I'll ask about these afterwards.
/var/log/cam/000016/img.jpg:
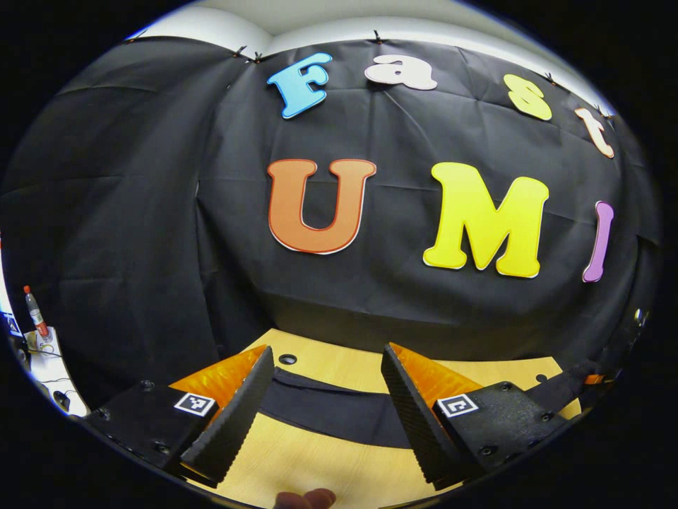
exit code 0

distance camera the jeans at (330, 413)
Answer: roughly 0.382 m
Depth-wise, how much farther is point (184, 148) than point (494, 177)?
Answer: roughly 0.111 m
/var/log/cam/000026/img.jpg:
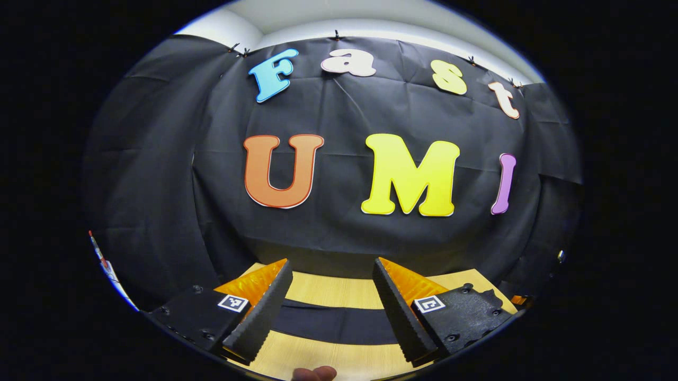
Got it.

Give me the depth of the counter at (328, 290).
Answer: roughly 0.540 m
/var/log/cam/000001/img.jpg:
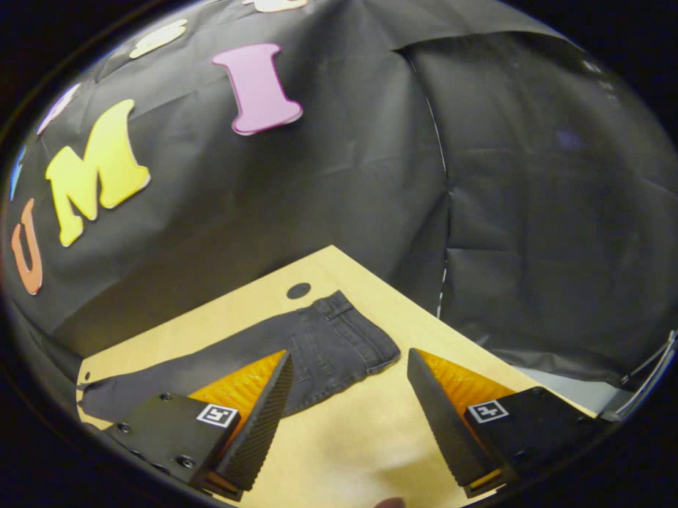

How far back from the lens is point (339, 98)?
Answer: roughly 0.430 m
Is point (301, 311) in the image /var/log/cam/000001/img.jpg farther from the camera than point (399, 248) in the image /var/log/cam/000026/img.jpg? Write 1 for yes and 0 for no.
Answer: 0
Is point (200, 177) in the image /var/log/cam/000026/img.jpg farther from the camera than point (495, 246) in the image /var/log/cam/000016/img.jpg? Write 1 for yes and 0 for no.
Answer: 1
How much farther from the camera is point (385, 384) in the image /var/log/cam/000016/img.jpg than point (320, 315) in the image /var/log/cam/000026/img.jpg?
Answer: 0.100 m
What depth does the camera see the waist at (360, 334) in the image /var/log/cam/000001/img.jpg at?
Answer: roughly 0.293 m
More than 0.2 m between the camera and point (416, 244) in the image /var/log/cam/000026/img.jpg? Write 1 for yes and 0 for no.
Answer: 1
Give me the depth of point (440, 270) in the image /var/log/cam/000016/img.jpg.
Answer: roughly 0.503 m
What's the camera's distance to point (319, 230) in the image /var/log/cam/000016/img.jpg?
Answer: roughly 0.580 m
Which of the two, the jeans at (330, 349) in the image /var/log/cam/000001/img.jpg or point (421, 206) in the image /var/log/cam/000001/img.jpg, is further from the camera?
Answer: point (421, 206) in the image /var/log/cam/000001/img.jpg
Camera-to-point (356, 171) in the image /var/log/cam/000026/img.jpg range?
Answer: roughly 0.517 m
